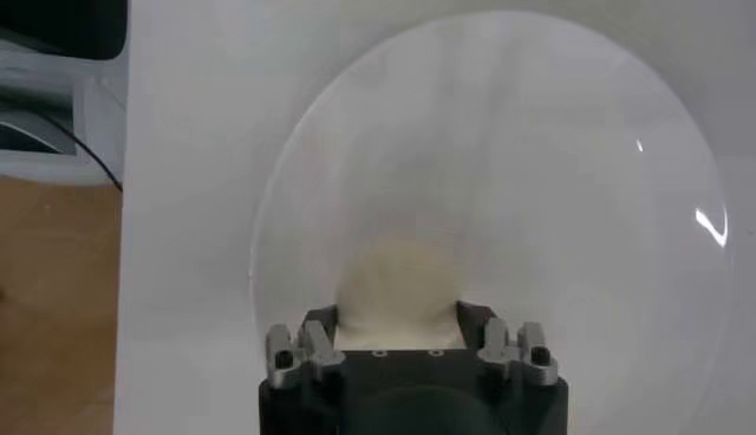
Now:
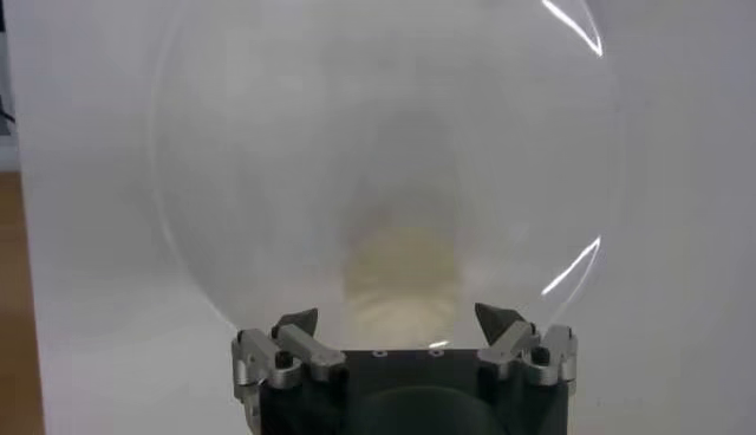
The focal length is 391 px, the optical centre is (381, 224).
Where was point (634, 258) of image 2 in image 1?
[730, 397]
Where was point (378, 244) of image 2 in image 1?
hidden
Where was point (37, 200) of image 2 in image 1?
[132, 296]
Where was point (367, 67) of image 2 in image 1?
[474, 185]
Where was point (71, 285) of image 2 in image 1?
[153, 384]
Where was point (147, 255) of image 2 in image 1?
[231, 360]
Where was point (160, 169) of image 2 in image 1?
[258, 280]
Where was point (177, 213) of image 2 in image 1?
[270, 325]
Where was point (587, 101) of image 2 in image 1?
[698, 234]
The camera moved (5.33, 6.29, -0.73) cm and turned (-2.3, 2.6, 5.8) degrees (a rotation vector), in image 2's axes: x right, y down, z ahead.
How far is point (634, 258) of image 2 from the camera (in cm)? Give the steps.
In image 1: (730, 397)
Lens distortion: small
With the camera's turn undone = (730, 397) rotated by (2.3, -2.6, -5.8) degrees = (708, 339)
Disparity in y = 339 - 258 = 81 px
Pixels from centre = 339 - 224 = 115 px
Depth = (focal length * move down - pixels from centre * move ahead) / disparity = (391 * 6.29 - 115 * (-0.73)) / 81 = (2459.39 - (-83.95)) / 81 = 2543.34 / 81 = 31.4 cm
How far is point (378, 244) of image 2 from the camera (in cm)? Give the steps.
In image 1: hidden, so can't triangulate
Depth: about 26.8 cm
